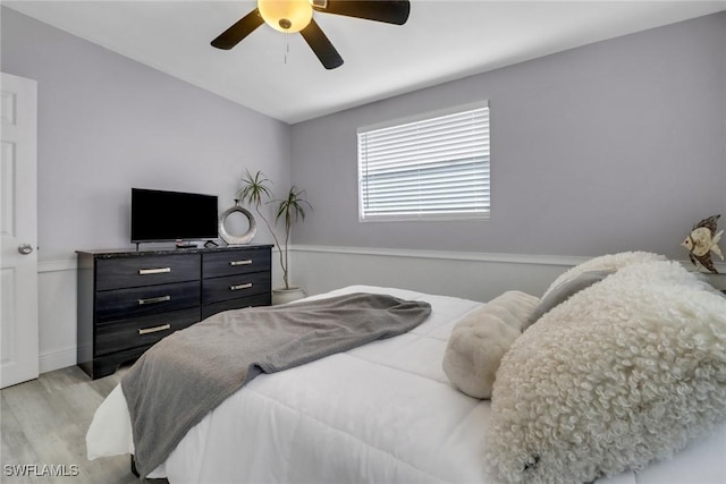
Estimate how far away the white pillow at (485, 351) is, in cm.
92.6
